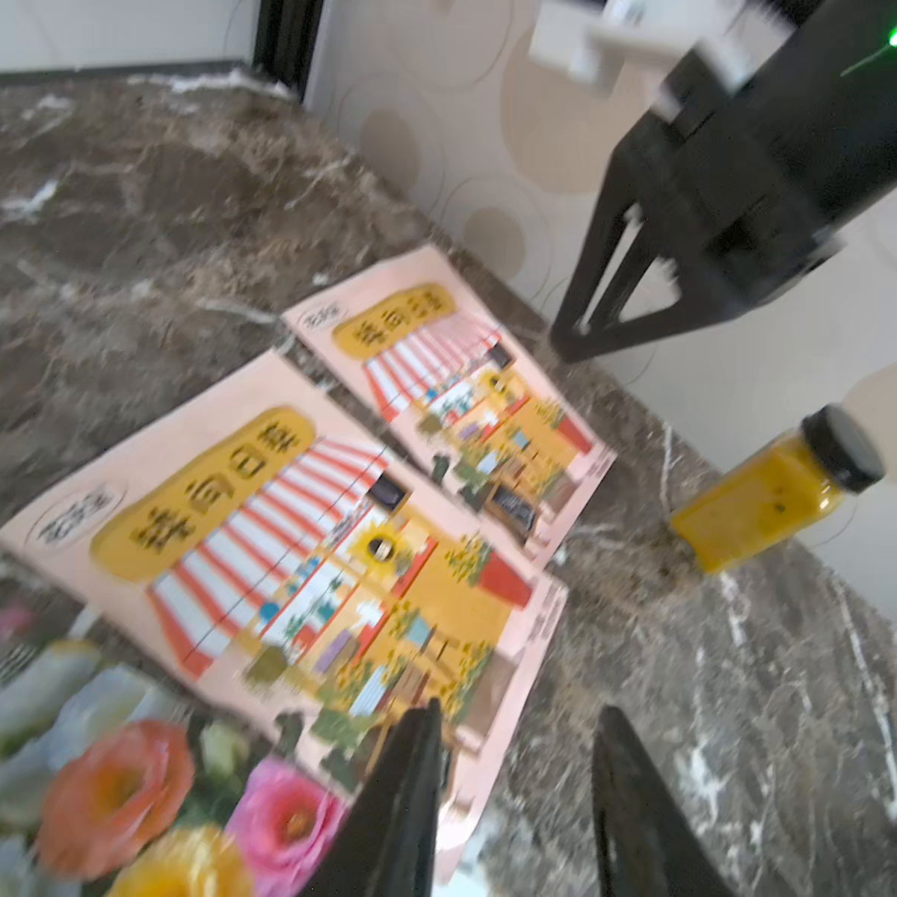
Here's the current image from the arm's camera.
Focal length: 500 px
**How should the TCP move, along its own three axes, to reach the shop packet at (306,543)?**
Move 79 millimeters to the left, 30 millimeters down and 95 millimeters forward.

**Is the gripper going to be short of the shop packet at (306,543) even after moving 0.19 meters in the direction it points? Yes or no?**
No.

